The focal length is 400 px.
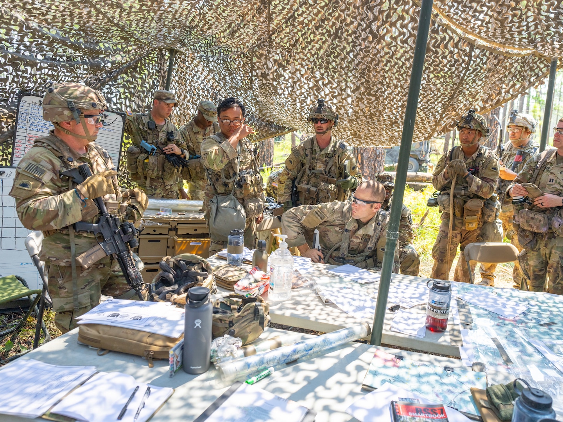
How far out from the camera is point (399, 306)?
2.09 meters

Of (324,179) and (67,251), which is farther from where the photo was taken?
(324,179)

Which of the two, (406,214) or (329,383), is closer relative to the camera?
(329,383)

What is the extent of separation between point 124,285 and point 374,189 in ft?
6.10

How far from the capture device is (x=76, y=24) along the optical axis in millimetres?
3511

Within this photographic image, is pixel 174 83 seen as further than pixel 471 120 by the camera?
Yes

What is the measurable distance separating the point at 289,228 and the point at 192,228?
144 cm

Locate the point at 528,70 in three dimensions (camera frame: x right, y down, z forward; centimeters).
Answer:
(204, -116, 320)

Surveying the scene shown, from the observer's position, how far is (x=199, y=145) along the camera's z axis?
5.10 m

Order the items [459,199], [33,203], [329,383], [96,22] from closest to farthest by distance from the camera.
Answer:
[329,383] < [33,203] < [96,22] < [459,199]

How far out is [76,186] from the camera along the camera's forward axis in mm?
2404

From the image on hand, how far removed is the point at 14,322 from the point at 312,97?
340 centimetres

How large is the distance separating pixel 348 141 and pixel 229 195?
162cm

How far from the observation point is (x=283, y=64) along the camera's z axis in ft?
13.6

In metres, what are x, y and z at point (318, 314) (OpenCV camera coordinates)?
(0.18, 0.51, 1.99)

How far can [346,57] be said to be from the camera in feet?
12.1

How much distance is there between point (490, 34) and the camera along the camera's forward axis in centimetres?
290

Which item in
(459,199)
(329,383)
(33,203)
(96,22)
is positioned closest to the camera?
(329,383)

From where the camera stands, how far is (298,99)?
14.5 ft

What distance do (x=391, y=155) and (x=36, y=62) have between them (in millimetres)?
20885

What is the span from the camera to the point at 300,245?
10.5ft

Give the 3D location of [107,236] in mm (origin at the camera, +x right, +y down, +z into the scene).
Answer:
(-1040, 156, 2512)

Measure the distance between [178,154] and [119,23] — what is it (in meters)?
1.67
